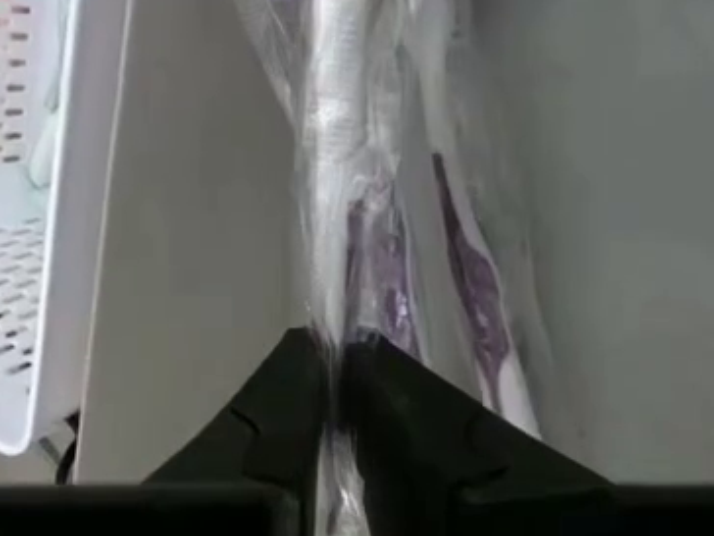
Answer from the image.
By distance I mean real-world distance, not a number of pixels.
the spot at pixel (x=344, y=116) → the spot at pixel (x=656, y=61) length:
81 mm.
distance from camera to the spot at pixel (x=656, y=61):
145 mm.
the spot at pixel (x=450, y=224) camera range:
147 mm.
